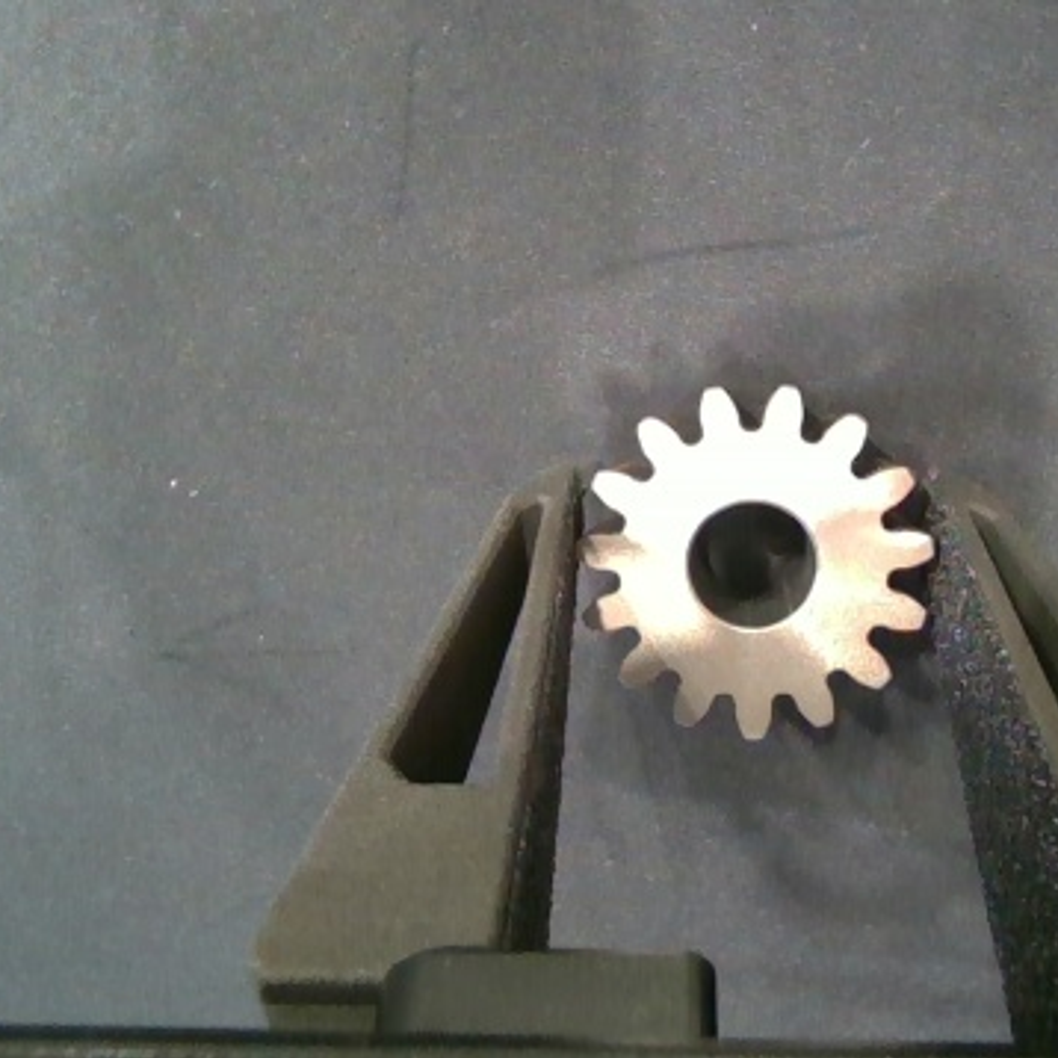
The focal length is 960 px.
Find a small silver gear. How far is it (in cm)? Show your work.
Pixel: (758, 557)
Edge pixels: (759, 429), (759, 737)
Apparent size = 737 - 429 = 308 px
Physical size ~ 3.8 cm
Depth = focal length * physical size / apparent size = 960 * 3.8 / 308 = 11.8 cm
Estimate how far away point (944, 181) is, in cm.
12.7
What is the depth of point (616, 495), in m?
0.12
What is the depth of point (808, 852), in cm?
14.3
